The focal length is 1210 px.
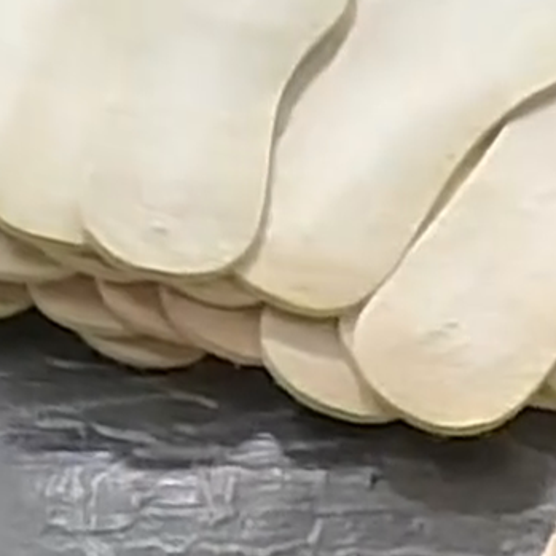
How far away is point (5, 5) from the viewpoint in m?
0.507

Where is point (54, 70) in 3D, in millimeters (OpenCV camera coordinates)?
(-87, -81, 471)

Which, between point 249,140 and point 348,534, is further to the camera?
point 249,140

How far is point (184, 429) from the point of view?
0.429 metres

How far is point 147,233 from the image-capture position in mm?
419

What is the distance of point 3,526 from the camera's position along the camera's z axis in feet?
1.306

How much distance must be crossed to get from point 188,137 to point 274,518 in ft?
0.480

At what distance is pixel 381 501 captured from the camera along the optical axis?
40.4 centimetres

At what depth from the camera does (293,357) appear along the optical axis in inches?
16.58

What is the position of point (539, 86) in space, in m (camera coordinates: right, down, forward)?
(0.111, -0.082, 0.516)

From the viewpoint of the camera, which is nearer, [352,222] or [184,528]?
[184,528]

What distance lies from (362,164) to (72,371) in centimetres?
13.8

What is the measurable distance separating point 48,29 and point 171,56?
0.051 metres

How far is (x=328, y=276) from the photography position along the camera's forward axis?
43.1cm

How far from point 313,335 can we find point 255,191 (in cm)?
5.8

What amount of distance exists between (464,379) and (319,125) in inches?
5.24

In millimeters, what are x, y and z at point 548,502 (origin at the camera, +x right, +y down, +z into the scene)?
(89, 73, 401)

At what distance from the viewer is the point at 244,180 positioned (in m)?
0.444

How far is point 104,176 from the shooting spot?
433 mm
